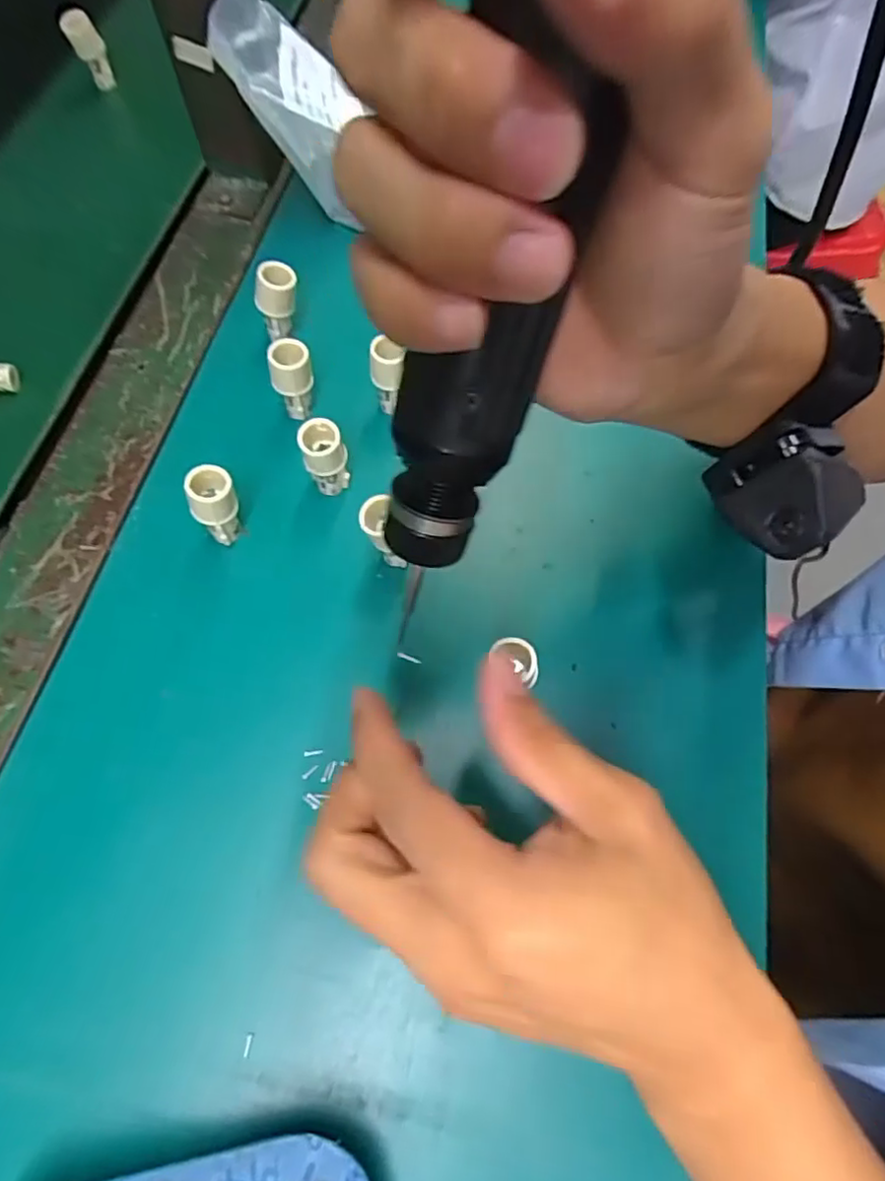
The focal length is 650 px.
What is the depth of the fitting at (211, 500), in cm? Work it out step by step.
Edges: (202, 464), (226, 546)
Real span ≈ 3.8 cm
Span in the image = √((226 - 202)² + (546 - 464)²) = 85 px
Depth = focal length × real span / span in the image = 650 × 3.8 / 85 = 29.1 cm
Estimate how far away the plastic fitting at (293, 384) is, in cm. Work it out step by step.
Edges: (285, 337), (300, 421)
Real span ≈ 4.3 cm
Span in the image = √((300 - 285)² + (421 - 337)²) = 85 px
Depth = focal length × real span / span in the image = 650 × 4.3 / 85 = 32.9 cm
